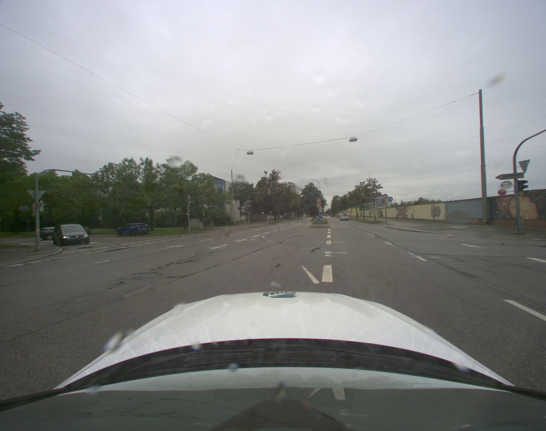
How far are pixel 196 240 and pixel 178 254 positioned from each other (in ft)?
23.6

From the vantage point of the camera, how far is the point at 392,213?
41472 mm

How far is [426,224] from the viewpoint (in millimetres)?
21624

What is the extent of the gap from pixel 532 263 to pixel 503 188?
34.1 ft

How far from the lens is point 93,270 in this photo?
6.97 meters

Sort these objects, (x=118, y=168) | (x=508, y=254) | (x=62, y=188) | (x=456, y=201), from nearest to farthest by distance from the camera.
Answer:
1. (x=508, y=254)
2. (x=456, y=201)
3. (x=118, y=168)
4. (x=62, y=188)

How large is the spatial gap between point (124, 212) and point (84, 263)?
4528 cm

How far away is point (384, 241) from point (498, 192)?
8760 mm

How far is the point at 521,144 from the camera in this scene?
38.8 ft

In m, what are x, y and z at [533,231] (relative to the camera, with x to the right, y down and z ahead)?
(15.94, 1.04, 12.67)

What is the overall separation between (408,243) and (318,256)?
5.63m

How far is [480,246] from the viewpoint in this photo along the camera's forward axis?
8.60 metres

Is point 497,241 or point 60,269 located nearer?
point 60,269

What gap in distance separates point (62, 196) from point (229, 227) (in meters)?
29.7

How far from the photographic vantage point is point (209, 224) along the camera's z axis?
4067 centimetres

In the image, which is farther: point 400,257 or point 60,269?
point 60,269

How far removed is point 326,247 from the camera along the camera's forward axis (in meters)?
9.40

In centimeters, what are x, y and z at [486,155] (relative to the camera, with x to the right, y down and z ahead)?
(1771, -488, 1726)

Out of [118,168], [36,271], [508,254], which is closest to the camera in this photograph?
[508,254]

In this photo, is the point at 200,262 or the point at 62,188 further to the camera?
the point at 62,188

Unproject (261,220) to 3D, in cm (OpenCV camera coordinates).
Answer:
(-464, 183, 6070)

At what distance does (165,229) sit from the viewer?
34945 mm

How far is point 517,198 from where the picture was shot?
14747mm
